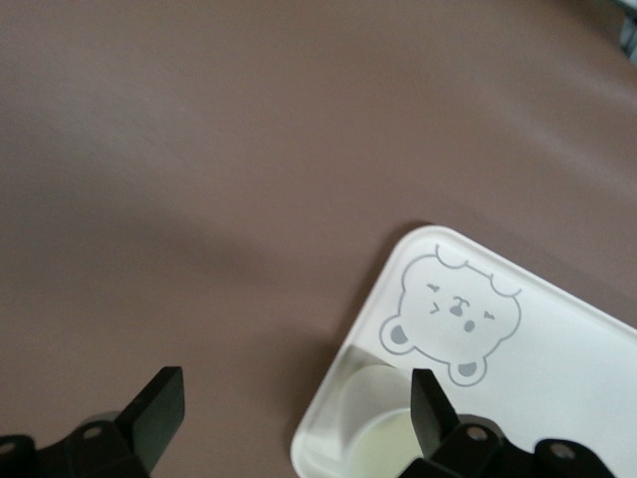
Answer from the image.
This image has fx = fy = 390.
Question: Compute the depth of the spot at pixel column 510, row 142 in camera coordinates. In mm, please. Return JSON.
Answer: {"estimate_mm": 290}

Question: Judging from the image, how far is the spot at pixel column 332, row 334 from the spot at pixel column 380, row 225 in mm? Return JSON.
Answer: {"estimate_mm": 90}

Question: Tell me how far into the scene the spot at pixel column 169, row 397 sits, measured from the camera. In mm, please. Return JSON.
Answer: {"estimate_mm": 138}

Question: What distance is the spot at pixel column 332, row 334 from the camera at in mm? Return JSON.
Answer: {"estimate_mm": 293}

